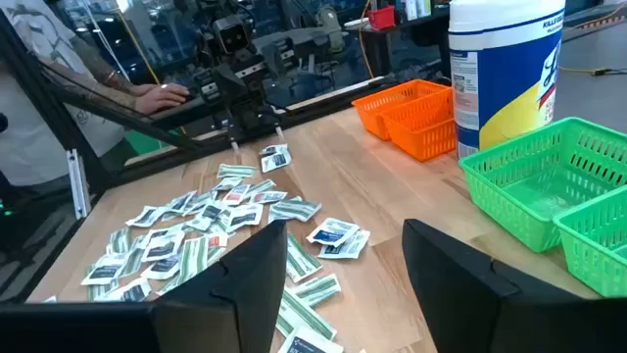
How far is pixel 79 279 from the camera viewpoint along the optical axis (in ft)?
1.441

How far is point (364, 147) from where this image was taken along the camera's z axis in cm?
57.5

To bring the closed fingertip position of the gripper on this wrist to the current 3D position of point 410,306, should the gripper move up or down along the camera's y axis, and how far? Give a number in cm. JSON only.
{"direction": "down", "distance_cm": 9.8}

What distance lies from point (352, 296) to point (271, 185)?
272 millimetres

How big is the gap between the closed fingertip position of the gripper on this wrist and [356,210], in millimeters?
318

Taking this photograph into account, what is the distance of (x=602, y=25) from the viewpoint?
364.1cm

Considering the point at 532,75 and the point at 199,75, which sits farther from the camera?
the point at 199,75

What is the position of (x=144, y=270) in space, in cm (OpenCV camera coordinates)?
(-23.3, 12.5, 42.0)

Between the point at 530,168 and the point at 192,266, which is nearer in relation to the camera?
the point at 530,168

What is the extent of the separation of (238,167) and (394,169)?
308 millimetres

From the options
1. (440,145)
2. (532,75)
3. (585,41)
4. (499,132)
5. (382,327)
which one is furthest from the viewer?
(585,41)

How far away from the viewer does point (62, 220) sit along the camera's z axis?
620 mm

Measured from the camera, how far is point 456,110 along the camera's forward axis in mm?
403

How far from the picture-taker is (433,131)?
1.489ft

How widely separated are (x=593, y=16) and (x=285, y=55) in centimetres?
502.9

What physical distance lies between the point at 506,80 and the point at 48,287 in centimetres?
64.3

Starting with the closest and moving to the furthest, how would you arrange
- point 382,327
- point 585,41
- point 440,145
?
point 382,327 → point 440,145 → point 585,41

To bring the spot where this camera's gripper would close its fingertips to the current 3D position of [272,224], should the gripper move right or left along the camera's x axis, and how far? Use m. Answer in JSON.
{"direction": "left", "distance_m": 0.025}

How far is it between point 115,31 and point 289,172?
3.327 m

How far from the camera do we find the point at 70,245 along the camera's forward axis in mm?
533

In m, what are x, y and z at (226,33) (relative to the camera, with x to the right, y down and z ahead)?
(-0.156, -0.242, 0.536)

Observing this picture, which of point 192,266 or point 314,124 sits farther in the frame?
point 314,124

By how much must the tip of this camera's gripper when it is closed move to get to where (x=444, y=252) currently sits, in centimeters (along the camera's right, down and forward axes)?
(2.0, 0.0, -3.2)

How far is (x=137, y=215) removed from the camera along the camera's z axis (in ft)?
1.857

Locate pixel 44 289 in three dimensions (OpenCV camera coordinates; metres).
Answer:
(-0.384, 0.158, 0.439)

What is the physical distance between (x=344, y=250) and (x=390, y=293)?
2.97 inches

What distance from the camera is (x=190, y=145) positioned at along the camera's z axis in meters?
0.728
